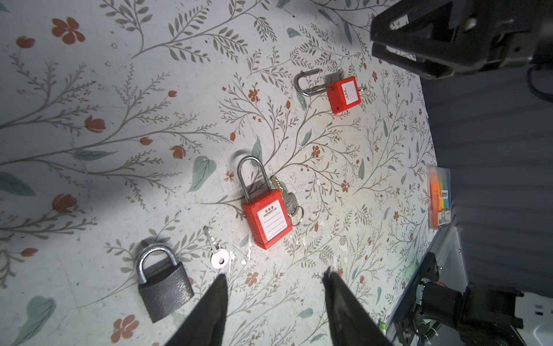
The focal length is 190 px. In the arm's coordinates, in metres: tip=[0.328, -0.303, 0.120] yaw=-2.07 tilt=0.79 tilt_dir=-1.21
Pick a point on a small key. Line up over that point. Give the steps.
Small key: pixel (217, 253)
Spot straight below the gripper: (212, 242)
Gap right in the picture ≈ 0.005 m
Gap up in the picture ≈ -0.010 m
Picture right, in the arm's axes = (cos(yaw), sin(yaw)) = (cos(-2.07), sin(-2.07)) = (-0.479, -0.878)
Picture up, in the arm's axes = (-sin(yaw), cos(yaw)) = (0.878, -0.479)
Move = gap right × picture right + gap up × picture up = 0.005 × (-0.479, -0.878) + (-0.010) × (0.878, -0.479) = (-0.011, 0.000) m
Target = tip + move = (0.328, -0.303) + (-0.011, 0.000) = (0.317, -0.303) m
Length of the move = √((-0.011)² + 0.000²) = 0.011 m
Lined up to begin with (within 0.02 m)? 0.011 < 0.02, so yes
